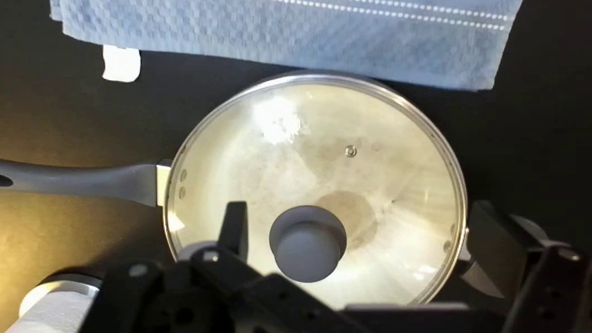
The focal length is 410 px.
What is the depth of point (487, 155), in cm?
40.0
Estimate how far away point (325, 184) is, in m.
0.432
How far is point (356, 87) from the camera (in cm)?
33.5
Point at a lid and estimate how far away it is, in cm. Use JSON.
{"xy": [319, 141], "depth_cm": 41.2}
